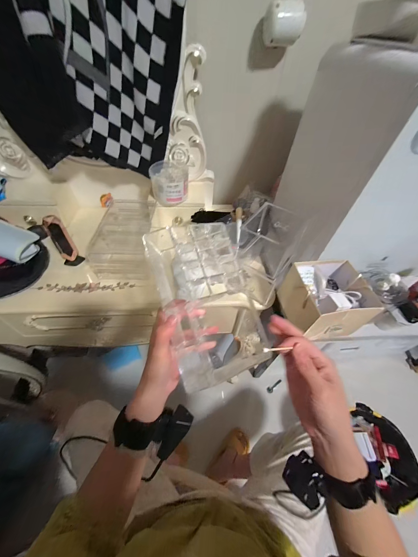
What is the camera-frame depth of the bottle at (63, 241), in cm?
53.8
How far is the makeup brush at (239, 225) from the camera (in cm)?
61.3
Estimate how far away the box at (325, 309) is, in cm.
48.1
